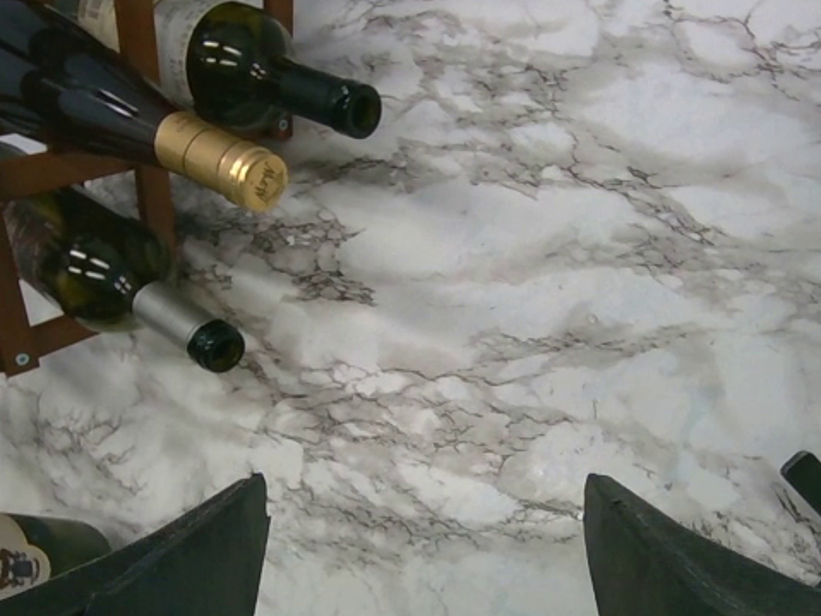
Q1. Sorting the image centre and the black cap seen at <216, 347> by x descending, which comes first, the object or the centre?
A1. the centre

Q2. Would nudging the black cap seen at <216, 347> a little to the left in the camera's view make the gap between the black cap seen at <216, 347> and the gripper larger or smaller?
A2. larger

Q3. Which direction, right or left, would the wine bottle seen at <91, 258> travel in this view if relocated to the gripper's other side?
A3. right

